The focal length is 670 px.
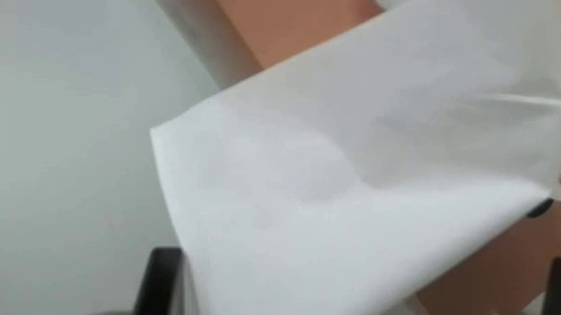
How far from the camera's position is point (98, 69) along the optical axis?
296 millimetres

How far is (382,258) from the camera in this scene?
14.3 cm

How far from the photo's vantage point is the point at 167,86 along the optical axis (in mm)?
312

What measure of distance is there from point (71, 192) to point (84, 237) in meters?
0.025

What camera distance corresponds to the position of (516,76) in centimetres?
14.4

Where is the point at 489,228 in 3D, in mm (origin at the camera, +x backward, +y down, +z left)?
(-146, 15, -44)

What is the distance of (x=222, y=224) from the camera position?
144 millimetres

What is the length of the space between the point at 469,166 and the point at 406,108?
1.9 cm

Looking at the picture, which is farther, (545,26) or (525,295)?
(525,295)

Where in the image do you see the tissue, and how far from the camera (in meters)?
(365, 141), 0.145 meters

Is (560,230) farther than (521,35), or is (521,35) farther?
(560,230)

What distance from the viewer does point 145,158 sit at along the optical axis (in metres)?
0.320

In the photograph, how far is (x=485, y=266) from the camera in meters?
0.261

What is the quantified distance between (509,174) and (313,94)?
46 mm

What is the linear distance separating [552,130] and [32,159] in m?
0.227

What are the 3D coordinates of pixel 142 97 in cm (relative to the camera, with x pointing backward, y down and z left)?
(-30.9, -2.8, 6.4)

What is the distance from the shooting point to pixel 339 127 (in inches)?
5.70

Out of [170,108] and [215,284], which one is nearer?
[215,284]
